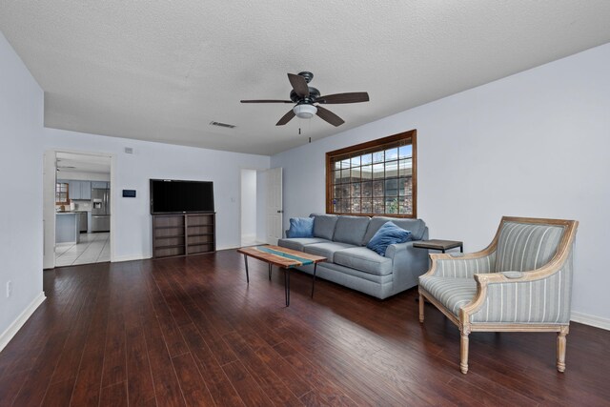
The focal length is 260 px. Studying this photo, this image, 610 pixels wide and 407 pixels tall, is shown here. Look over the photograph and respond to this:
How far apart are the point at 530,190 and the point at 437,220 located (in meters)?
1.06

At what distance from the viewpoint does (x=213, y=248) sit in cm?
623

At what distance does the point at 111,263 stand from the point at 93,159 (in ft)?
11.4

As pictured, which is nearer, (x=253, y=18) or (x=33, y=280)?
(x=253, y=18)

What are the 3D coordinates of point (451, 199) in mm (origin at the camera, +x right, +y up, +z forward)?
(1907, 50, 3424)

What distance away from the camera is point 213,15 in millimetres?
1922

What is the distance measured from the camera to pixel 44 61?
2525 mm

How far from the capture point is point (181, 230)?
593 cm

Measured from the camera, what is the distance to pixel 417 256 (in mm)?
3422

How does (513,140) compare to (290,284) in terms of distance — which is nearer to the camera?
(513,140)

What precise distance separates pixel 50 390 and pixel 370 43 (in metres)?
3.35

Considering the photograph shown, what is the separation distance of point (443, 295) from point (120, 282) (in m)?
4.22

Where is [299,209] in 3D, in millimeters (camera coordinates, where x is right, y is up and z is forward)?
(-123, -134, 6176)

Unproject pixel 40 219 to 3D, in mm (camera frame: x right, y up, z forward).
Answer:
(-3114, -191, 3094)

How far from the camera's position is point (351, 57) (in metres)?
2.48

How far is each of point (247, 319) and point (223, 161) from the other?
4858mm

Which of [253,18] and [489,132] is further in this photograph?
[489,132]

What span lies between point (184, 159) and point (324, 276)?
14.4ft

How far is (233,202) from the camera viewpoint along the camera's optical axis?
6.79 m

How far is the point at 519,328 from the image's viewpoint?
1.81m

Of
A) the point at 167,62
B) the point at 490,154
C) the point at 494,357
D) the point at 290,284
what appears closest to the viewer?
the point at 494,357

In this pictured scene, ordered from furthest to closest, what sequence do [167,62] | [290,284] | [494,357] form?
[290,284] → [167,62] → [494,357]

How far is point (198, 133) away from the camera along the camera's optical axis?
16.7 feet
